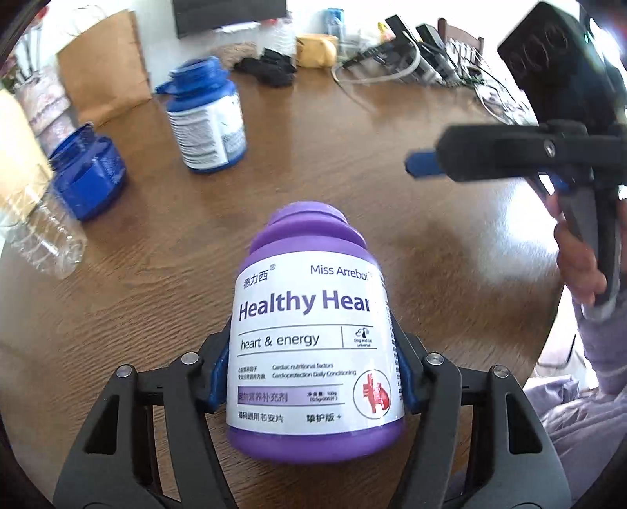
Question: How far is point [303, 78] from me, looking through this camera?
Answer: ~37.9 cm

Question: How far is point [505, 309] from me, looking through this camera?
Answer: ~13.7 cm

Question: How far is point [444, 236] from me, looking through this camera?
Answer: ~17.3 cm

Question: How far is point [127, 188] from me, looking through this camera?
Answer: ~20.1 cm

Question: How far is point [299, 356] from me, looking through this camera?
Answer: ~6.3 cm

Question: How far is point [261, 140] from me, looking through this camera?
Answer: ~23.9 cm

